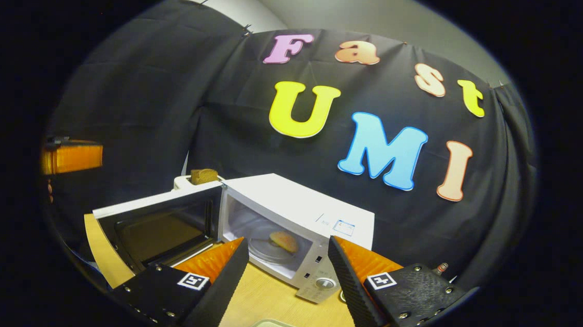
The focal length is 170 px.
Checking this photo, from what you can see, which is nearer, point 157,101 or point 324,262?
point 324,262

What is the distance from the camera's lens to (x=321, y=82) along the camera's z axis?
28.88 inches

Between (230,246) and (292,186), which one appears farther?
(292,186)

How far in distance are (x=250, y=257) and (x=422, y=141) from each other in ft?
2.63

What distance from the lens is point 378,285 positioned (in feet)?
0.17

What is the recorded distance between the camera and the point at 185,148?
83.5cm

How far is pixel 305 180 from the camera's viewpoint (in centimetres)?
74.9

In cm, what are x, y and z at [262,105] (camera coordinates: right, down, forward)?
(-15.6, -35.9, 83.9)

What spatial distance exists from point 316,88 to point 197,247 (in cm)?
87.0

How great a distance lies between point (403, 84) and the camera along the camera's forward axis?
0.57 meters

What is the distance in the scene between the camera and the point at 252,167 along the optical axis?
85.5 cm

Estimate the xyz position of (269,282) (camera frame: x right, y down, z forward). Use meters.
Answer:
(-0.059, 0.363, 0.332)

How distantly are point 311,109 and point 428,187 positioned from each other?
2.192 ft

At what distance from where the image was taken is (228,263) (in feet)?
0.29

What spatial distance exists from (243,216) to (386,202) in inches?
22.46

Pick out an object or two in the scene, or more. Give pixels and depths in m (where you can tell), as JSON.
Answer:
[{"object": "microwave", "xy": [298, 209], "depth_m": 0.384}, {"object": "table", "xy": [287, 304]}, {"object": "golden bun", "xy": [284, 242], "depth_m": 0.445}, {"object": "door", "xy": [158, 232], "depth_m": 0.235}]

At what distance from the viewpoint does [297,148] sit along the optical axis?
76.8 centimetres

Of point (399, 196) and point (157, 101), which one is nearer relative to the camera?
point (399, 196)
